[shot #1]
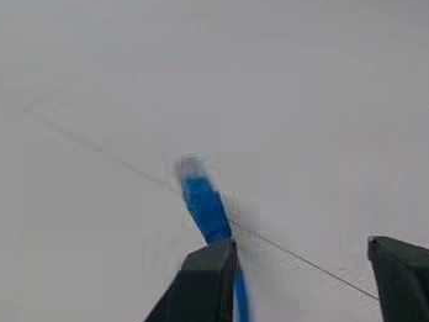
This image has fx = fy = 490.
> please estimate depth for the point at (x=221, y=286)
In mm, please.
76
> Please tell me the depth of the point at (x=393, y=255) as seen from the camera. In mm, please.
82
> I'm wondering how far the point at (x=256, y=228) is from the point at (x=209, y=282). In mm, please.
115
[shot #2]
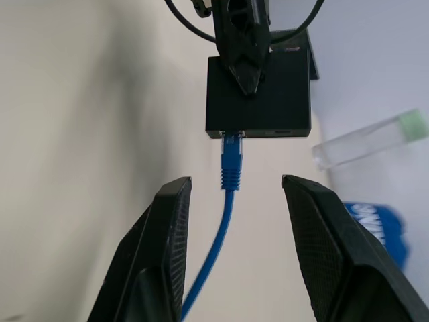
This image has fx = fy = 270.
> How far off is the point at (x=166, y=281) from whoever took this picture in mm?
61
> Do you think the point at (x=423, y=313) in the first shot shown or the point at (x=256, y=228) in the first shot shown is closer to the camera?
point at (x=423, y=313) in the first shot shown
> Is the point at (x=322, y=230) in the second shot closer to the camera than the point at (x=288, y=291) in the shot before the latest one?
Yep
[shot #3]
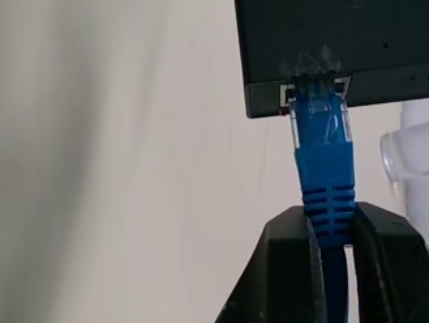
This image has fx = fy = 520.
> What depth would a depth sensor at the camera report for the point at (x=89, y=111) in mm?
236
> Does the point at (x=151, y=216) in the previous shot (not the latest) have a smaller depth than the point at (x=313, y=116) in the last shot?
Yep
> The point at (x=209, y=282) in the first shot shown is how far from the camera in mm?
76
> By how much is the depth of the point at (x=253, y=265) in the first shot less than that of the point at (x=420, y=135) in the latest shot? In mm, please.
465
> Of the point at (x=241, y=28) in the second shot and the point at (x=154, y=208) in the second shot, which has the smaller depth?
point at (x=154, y=208) in the second shot
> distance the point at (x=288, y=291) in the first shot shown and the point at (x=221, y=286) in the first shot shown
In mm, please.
97
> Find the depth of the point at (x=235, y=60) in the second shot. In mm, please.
154
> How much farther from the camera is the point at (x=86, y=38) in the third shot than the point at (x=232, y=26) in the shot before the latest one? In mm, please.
94
